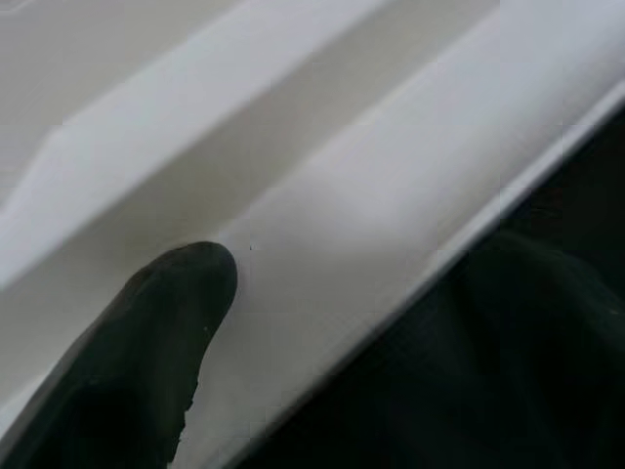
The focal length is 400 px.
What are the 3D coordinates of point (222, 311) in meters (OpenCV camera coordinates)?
(-0.020, 0.017, 0.087)

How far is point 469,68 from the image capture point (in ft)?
0.41

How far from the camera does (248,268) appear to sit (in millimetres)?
105

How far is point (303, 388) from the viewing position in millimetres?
87

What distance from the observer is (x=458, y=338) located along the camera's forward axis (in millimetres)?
91

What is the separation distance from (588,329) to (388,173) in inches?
2.54

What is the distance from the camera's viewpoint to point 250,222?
10.9cm

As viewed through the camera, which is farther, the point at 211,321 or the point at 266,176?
the point at 266,176

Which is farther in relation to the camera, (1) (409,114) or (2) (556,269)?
(1) (409,114)

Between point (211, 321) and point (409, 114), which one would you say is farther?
point (409, 114)

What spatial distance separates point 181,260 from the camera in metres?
0.08

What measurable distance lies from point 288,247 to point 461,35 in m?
0.09

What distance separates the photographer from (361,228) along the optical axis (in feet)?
0.35

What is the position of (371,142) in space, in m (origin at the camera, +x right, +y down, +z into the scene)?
(0.016, -0.026, 0.117)

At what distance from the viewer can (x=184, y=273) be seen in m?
0.08

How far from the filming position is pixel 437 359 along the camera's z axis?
0.09 metres

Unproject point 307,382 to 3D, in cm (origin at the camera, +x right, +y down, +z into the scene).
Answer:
(-0.2, 3.3, 8.8)

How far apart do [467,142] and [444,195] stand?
0.02 metres

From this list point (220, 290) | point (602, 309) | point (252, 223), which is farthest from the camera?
point (252, 223)

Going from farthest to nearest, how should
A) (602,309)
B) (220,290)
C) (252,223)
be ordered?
1. (252,223)
2. (220,290)
3. (602,309)

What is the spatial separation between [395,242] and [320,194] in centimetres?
2.5

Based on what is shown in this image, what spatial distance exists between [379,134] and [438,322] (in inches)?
2.23
